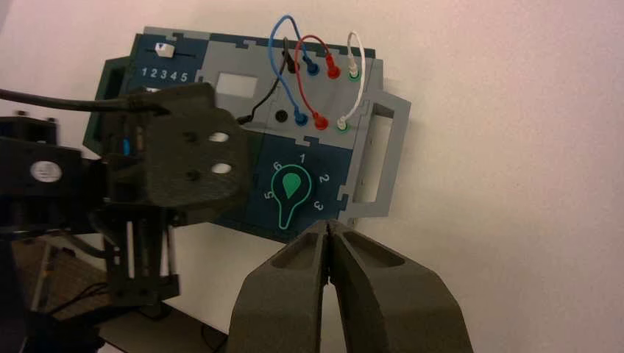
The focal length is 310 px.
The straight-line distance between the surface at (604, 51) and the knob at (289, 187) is 38.4cm.
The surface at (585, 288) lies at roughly 32.8cm from the camera.
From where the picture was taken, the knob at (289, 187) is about 30.9cm away.
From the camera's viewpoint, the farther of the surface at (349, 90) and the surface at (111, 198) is the surface at (349, 90).
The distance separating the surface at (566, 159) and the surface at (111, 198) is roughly 43.5cm.
